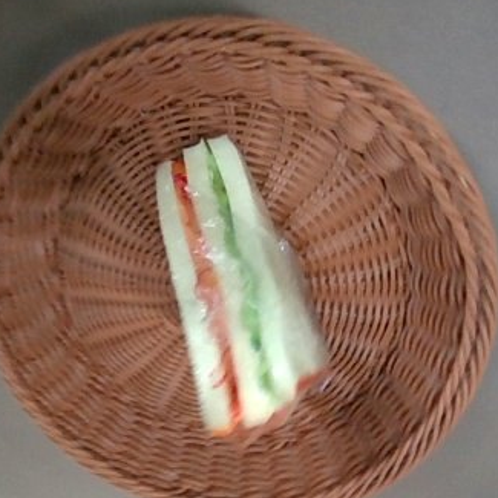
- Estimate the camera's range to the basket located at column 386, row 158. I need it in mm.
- about 295 mm
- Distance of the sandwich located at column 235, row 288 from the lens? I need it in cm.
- about 27.5 cm
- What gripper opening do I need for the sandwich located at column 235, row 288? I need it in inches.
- about 2.4 in
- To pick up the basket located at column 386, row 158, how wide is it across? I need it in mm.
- about 285 mm
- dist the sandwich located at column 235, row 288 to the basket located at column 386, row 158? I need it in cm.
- about 10.4 cm
